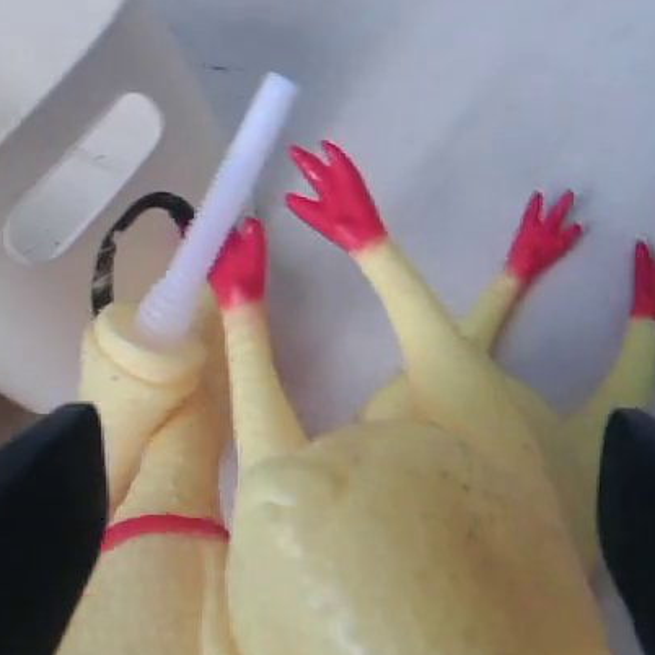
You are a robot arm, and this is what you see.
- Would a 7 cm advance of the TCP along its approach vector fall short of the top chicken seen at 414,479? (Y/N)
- N.
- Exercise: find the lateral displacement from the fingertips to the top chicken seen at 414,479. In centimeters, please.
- 1.3 cm to the right.
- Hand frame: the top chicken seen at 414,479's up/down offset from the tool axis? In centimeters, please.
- 3.3 cm down.
